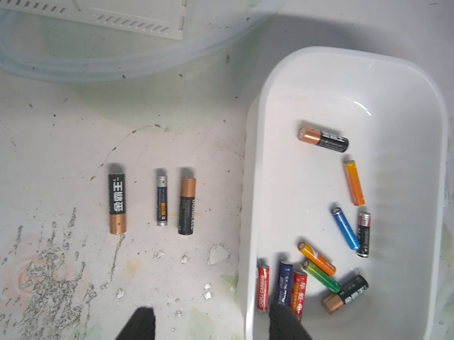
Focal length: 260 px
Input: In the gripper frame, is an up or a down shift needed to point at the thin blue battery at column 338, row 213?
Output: Down
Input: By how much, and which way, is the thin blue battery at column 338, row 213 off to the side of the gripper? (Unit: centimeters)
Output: Right 12.5 cm
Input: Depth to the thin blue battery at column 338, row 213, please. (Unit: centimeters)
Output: 26.1 cm
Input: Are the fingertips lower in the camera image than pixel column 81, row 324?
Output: No
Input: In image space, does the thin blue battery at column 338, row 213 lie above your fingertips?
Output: Yes
